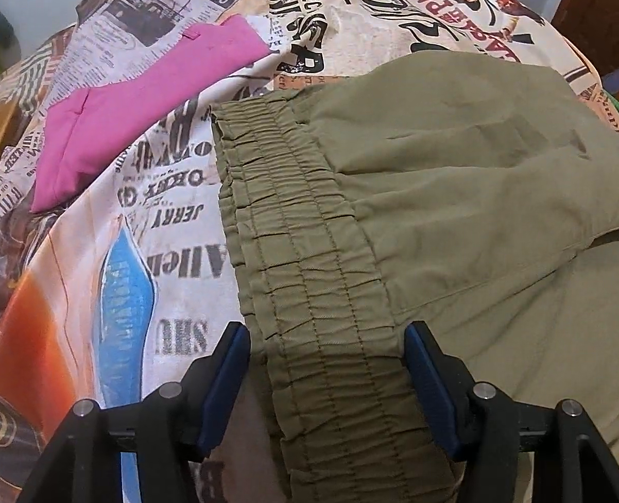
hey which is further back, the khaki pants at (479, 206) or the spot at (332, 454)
khaki pants at (479, 206)
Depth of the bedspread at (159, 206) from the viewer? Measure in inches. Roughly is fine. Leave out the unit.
7
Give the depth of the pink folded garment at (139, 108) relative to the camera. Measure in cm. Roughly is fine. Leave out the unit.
21
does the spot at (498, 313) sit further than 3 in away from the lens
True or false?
true
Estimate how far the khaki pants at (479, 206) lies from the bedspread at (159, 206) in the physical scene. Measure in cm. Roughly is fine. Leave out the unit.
17
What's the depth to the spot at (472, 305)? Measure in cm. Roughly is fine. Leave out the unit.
11
